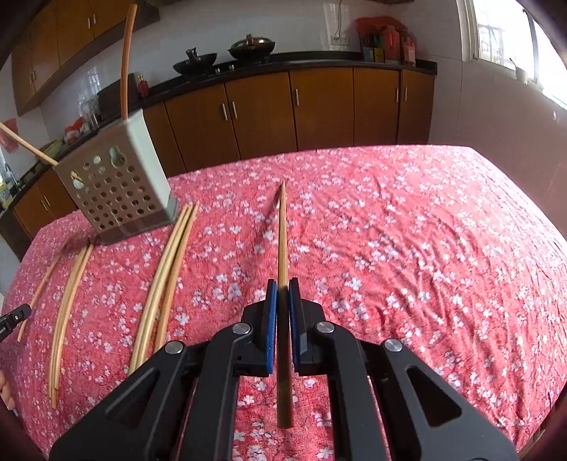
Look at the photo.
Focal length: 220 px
Is point (x=263, y=122) at less than 30 inches from the camera?
Answer:
no
Depth reading at point (x=313, y=203) in inches?
Answer:
10.0 inches, roughly.
Does the camera see point (x=370, y=113) at a greater distance than point (x=305, y=345)?
Answer:
yes
Order point (x=284, y=117) and point (x=328, y=150) by distance to the camera: which is closest?
Answer:
The closer one is point (x=328, y=150).
Could you estimate how far point (x=246, y=417) is from the camera in inches?
Answer:
Close to 4.1 inches.
Compute the norm of the vector from point (x=328, y=150) to point (x=370, y=113). Use inches.
Answer:
I'd say 49.6 inches.
